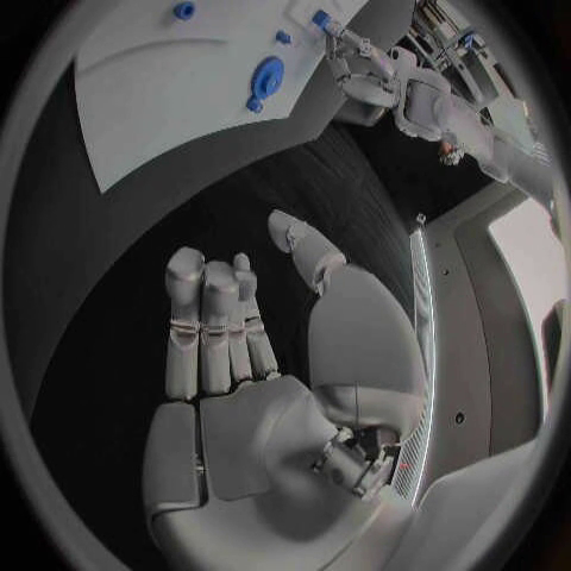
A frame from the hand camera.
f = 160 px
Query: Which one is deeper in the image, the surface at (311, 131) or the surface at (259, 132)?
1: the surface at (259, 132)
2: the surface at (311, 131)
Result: 2: the surface at (311, 131)
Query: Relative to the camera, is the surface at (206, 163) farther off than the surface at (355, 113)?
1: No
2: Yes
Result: 1: No
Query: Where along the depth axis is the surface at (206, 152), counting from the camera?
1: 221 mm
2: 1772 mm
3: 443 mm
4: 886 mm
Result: 1: 221 mm
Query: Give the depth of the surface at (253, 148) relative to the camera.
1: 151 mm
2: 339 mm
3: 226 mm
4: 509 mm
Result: 2: 339 mm
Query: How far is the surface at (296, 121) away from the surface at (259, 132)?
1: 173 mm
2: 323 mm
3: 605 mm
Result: 1: 173 mm
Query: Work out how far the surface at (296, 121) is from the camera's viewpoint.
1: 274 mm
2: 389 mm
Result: 2: 389 mm
